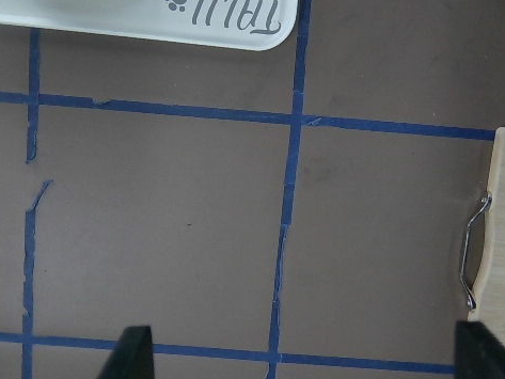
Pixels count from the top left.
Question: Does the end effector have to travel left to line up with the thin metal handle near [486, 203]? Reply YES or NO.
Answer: NO

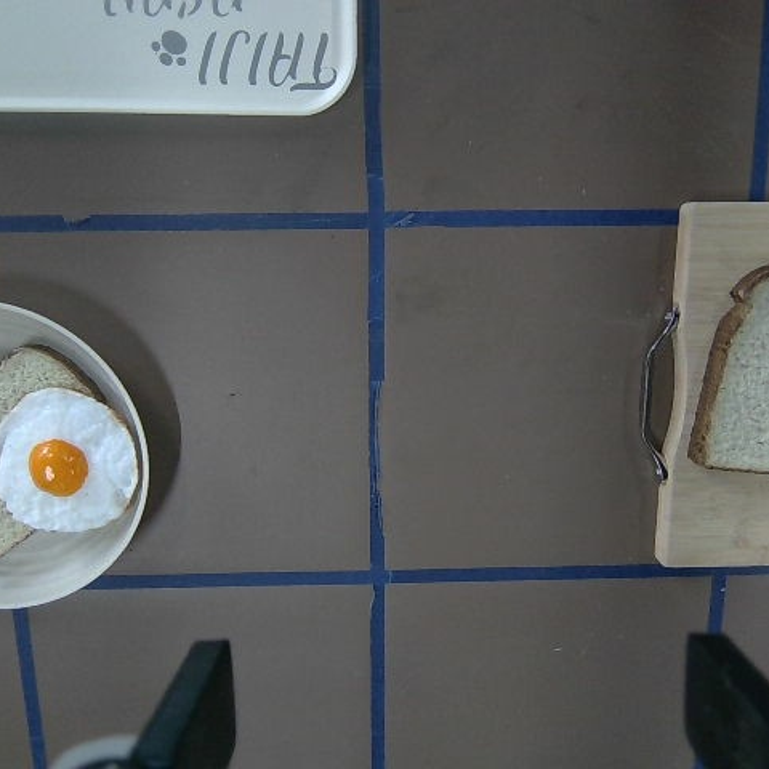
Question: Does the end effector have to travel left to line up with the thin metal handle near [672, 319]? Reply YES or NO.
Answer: NO

